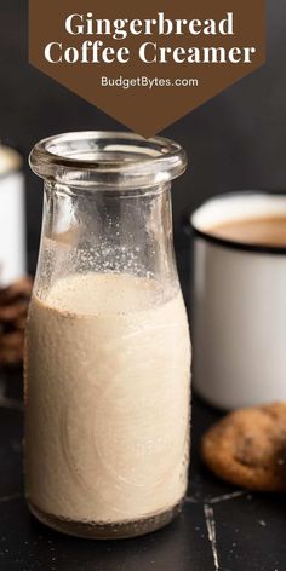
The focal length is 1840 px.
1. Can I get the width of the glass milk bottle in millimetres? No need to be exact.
56
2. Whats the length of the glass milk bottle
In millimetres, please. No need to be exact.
141
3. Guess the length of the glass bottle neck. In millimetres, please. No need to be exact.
45
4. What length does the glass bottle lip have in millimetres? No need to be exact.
55
